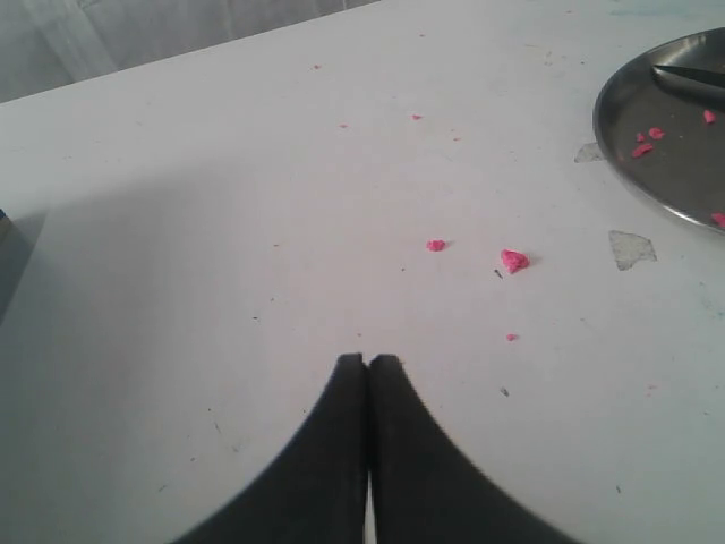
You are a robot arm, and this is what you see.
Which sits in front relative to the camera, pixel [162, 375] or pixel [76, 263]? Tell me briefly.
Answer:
Looks like pixel [162, 375].
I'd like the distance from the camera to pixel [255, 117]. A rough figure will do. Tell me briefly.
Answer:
Maybe 50 centimetres.
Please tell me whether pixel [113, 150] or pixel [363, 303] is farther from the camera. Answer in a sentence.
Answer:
Pixel [113, 150] is the farther one.
